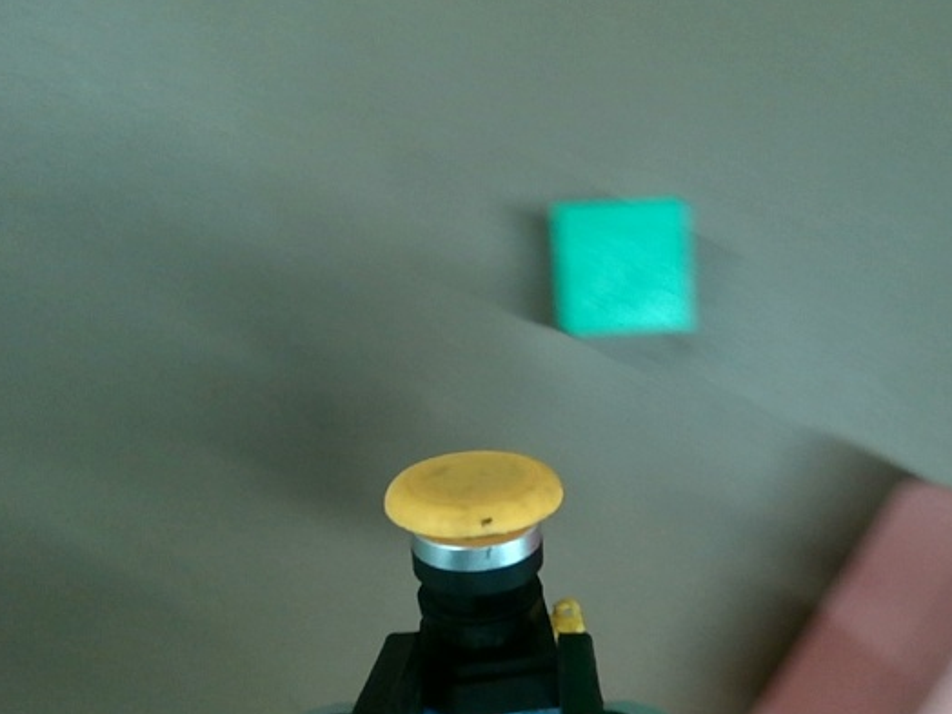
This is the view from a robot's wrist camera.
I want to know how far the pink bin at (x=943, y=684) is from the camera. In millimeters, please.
249 mm
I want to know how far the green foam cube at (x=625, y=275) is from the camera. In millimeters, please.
263 mm
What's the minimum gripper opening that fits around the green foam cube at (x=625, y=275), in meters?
0.052 m
